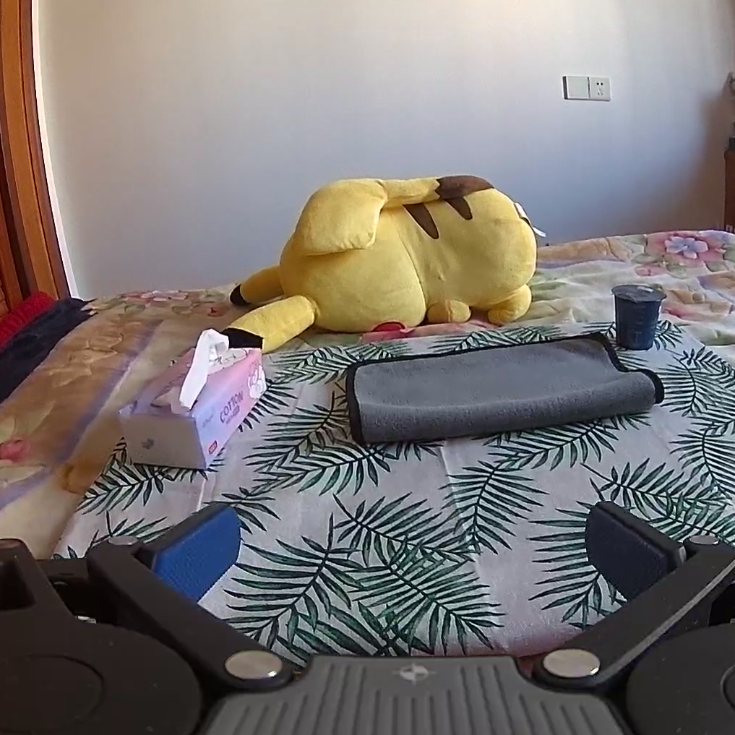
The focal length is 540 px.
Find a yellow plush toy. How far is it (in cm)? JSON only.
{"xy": [412, 261], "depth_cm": 75.8}
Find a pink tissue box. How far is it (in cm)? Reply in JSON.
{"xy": [199, 410], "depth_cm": 43.1}
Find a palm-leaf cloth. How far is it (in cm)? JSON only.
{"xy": [470, 533], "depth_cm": 35.7}
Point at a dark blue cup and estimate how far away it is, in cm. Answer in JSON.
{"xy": [636, 312], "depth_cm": 59.5}
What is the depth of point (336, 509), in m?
0.39
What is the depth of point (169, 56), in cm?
141.3
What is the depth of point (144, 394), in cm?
45.8
